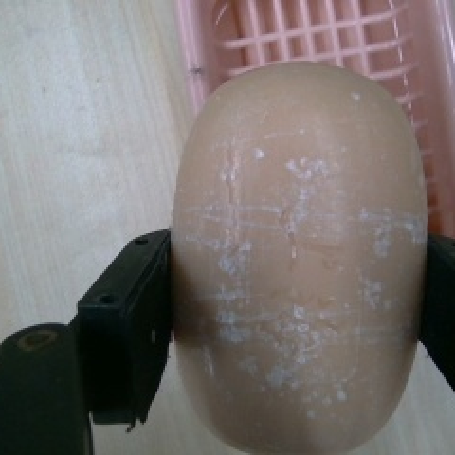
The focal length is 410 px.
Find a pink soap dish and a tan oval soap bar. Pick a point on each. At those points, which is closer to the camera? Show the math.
Pink soap dish: pixel (389, 38), depth ≈ 15.7 cm
Tan oval soap bar: pixel (300, 209), depth ≈ 7.4 cm
Comparison: 7.4 < 15.7
Answer: tan oval soap bar
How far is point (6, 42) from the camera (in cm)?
16.1
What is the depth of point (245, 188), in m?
0.075
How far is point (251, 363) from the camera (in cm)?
7.8
